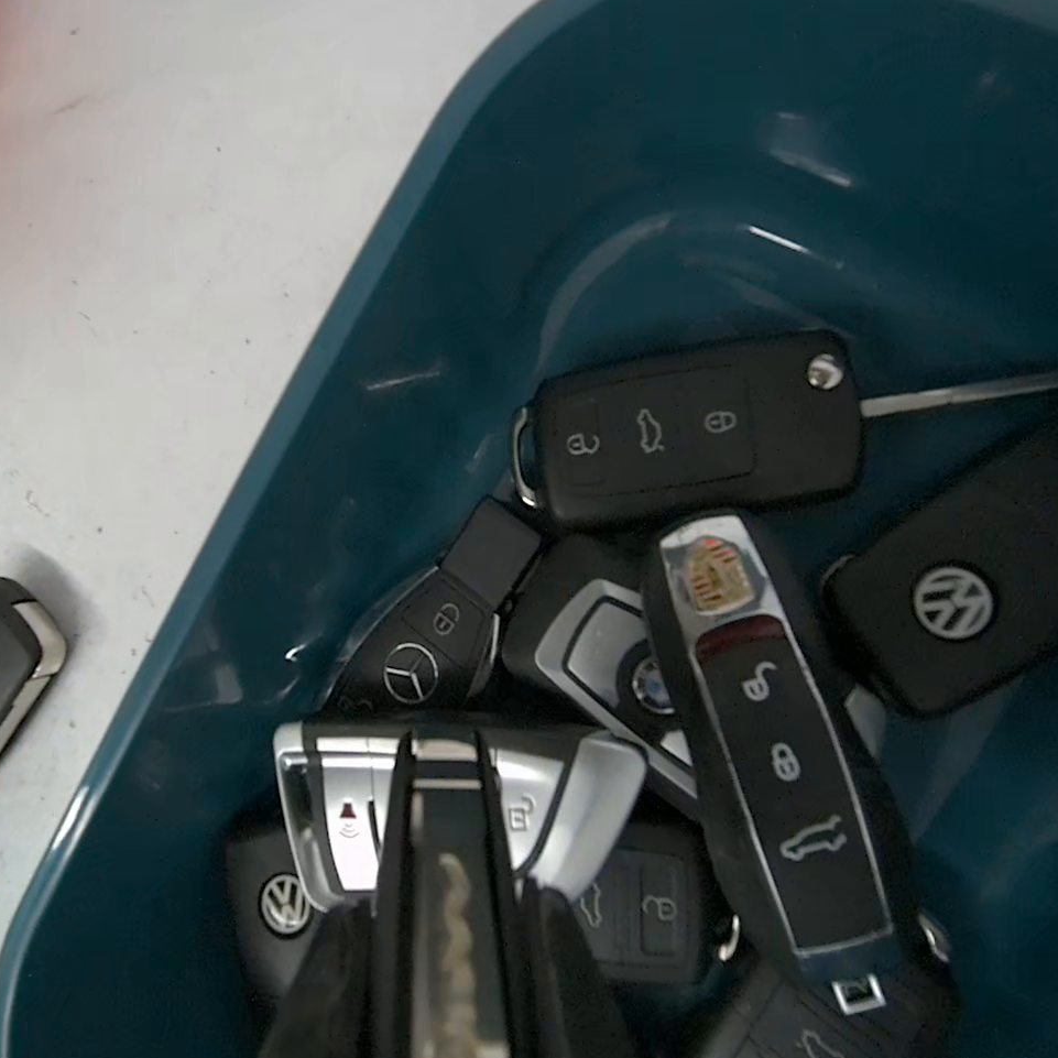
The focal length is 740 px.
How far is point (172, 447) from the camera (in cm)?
21.0
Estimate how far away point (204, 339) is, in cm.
20.9
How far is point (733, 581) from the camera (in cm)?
13.9
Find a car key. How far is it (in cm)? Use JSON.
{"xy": [713, 425], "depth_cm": 14.9}
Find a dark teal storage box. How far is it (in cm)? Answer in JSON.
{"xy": [802, 122], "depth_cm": 13.5}
